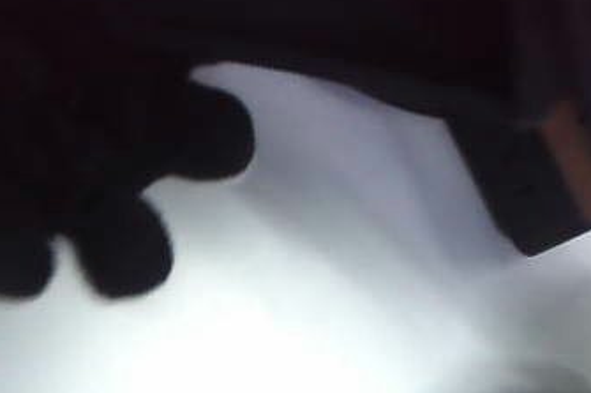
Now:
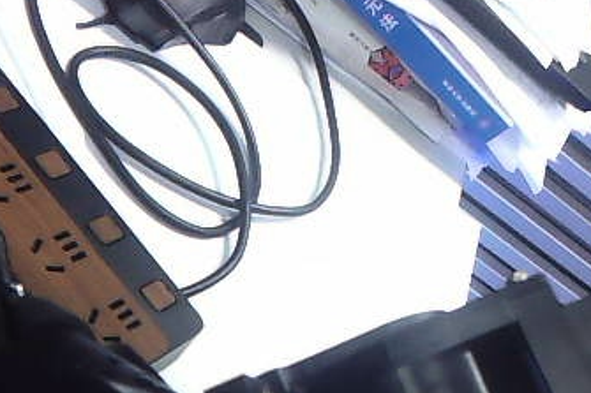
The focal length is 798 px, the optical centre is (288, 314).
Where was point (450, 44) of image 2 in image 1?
out of view
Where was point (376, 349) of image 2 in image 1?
moved
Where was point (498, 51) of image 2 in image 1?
out of view
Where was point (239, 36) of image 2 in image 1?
out of view
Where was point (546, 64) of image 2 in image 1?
out of view
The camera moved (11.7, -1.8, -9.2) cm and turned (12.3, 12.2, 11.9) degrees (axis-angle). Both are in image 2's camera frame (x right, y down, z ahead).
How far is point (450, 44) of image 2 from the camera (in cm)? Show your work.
Same point in image 1: out of view, so can't triangulate
Depth ≈ 58.3 cm
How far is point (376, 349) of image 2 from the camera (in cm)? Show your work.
Same point in image 1: it moved, so can't triangulate
Depth ≈ 18.6 cm
